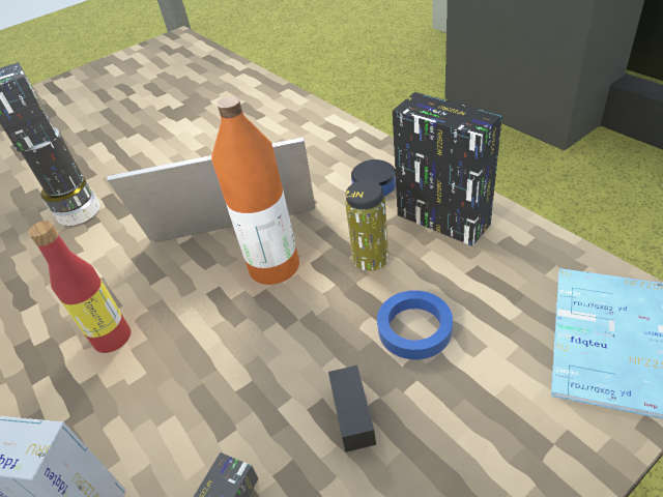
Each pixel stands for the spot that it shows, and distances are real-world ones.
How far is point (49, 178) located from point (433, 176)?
0.69 metres

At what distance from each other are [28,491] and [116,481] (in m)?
0.13

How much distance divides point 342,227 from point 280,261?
6.32 inches

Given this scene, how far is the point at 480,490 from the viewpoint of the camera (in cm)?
63.6

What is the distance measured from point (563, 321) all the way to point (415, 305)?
0.684ft

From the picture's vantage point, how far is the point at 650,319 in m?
0.76

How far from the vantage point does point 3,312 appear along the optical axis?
94.2 cm

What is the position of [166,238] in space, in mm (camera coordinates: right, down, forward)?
(-304, -18, 1020)

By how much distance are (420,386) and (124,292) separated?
20.53 inches

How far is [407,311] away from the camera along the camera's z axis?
0.84 meters

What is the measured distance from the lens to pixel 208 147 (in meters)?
1.24

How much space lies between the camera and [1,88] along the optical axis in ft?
2.94

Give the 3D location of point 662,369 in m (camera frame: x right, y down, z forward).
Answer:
(0.426, 0.155, 0.705)

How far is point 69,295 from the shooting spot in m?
0.76

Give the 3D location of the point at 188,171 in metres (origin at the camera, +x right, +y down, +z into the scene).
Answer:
(-0.225, -0.121, 0.870)

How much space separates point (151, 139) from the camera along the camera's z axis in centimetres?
129.3

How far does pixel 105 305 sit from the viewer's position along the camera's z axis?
2.637 feet

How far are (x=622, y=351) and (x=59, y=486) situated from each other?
0.69 meters
